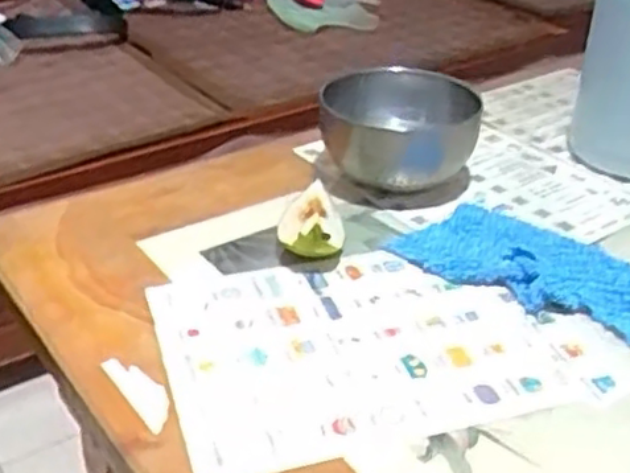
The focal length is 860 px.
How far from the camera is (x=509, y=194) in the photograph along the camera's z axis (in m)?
0.82

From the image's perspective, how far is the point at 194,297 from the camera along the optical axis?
0.66 meters

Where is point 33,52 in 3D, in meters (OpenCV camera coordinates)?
(-0.484, -0.317, 1.493)

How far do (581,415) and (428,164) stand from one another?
304 mm

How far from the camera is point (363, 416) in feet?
1.83

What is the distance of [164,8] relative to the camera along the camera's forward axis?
170.7 centimetres

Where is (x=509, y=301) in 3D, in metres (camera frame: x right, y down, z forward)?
(0.150, 0.050, 0.662)

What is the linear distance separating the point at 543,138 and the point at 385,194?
0.786ft

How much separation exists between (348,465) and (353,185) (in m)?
0.34

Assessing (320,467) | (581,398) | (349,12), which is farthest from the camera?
(349,12)

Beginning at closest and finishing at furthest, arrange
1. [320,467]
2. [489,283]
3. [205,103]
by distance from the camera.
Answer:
[320,467] → [489,283] → [205,103]

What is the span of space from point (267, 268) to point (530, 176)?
30.9 centimetres

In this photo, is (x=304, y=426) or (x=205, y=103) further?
(x=205, y=103)

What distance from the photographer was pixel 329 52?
5.034 feet

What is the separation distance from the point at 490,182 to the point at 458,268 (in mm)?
164

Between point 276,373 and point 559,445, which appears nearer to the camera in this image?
point 559,445

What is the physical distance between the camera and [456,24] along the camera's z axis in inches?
66.22

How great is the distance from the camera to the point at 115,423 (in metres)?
0.55

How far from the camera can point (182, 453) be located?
533 millimetres

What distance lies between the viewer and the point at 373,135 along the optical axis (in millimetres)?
784

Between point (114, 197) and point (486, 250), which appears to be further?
point (114, 197)

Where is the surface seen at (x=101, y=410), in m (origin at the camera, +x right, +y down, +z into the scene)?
(-0.137, 0.111, 0.553)

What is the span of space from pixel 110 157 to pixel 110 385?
0.63 metres
